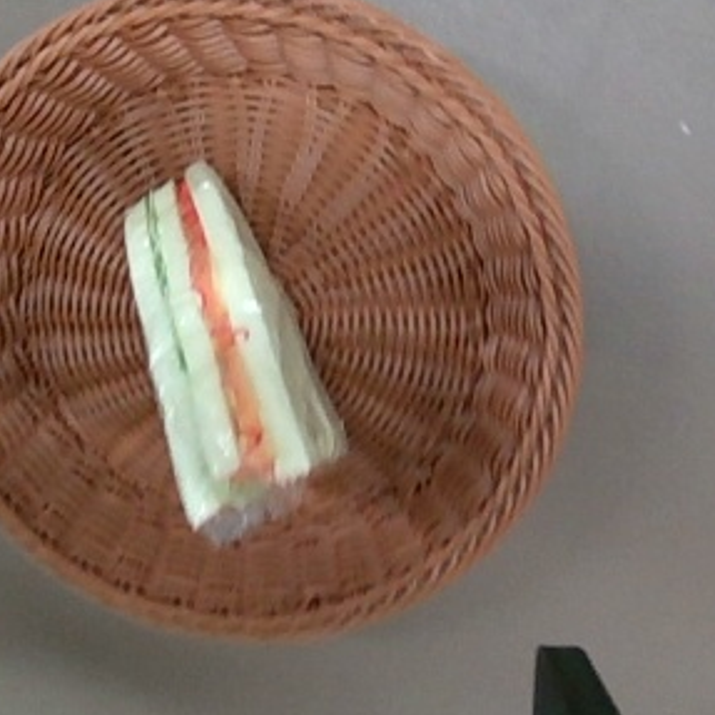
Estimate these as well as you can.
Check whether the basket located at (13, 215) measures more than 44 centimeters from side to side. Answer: No
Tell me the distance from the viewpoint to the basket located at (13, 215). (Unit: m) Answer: 0.439 meters
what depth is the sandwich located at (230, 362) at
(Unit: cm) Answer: 37.0 centimeters
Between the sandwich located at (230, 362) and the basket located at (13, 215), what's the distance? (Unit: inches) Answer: 5.6 inches
